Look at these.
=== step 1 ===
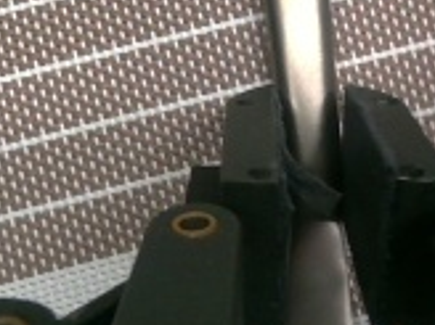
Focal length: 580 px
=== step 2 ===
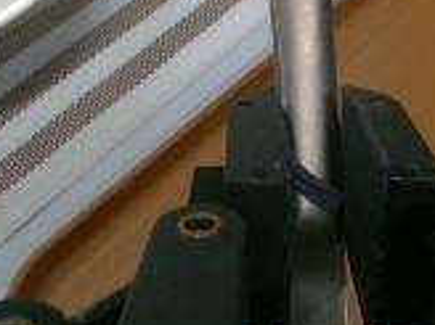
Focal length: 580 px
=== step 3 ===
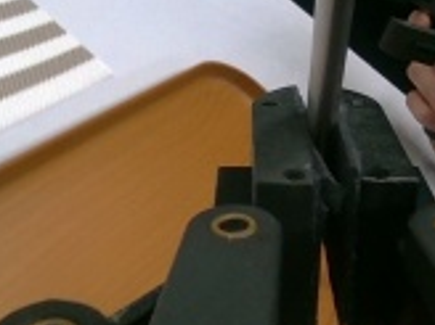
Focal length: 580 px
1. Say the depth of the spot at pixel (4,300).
217 mm
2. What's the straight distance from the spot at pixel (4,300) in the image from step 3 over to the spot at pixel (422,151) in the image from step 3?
383 mm
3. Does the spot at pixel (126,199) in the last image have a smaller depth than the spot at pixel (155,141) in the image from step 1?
no
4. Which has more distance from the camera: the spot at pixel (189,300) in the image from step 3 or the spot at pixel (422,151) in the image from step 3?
the spot at pixel (422,151) in the image from step 3
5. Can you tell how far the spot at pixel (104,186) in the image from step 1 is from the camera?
112 mm
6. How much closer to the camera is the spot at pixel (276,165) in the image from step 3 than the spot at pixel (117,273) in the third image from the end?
26 mm
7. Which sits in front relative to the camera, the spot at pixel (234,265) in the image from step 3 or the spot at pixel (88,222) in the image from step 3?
the spot at pixel (234,265) in the image from step 3
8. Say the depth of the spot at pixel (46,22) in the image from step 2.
247 mm
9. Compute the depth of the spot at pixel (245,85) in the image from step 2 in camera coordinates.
221 mm
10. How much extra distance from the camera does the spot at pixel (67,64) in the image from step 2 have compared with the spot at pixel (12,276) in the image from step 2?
35 mm
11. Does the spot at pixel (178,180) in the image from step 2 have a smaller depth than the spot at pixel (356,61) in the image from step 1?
no
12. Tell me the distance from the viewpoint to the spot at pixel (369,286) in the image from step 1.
83 mm
